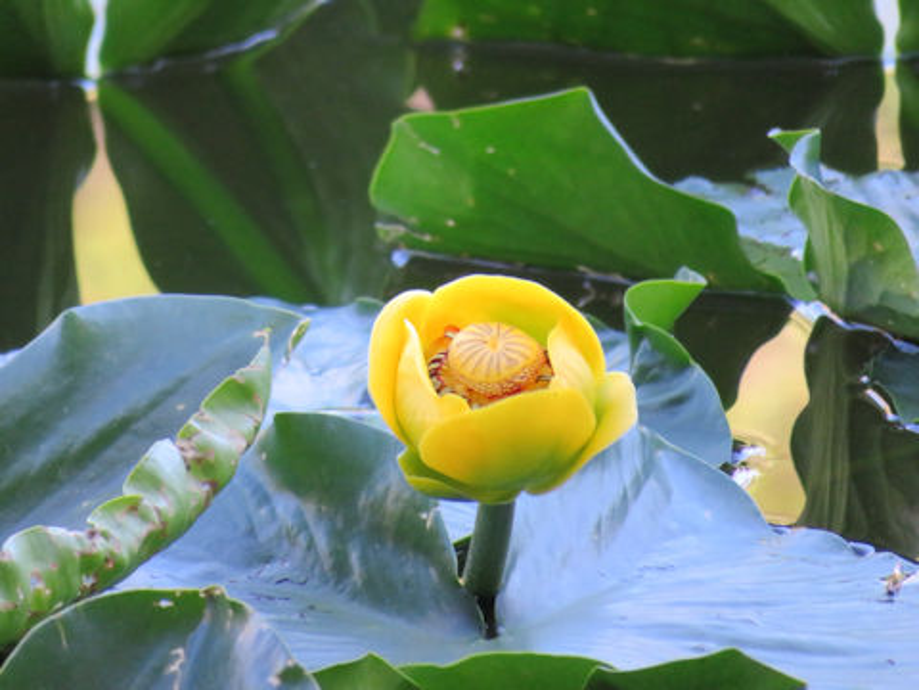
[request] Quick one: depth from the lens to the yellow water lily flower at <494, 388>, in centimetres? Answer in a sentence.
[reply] The yellow water lily flower at <494, 388> appears at a camera distance of 52.6 cm.
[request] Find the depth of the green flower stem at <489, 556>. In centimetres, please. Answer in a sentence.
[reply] In camera coordinates, the green flower stem at <489, 556> has a depth of 59.7 cm.
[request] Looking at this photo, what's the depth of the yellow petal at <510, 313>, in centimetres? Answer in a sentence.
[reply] The yellow petal at <510, 313> appears at a camera distance of 55.3 cm.
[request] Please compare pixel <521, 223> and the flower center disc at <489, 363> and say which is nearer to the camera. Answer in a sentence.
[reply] Pixel <521, 223> and the flower center disc at <489, 363> differ in depth, and the closer of them is the flower center disc at <489, 363>.
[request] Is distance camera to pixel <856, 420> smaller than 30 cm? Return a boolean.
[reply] False
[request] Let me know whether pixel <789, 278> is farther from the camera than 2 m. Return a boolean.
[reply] False
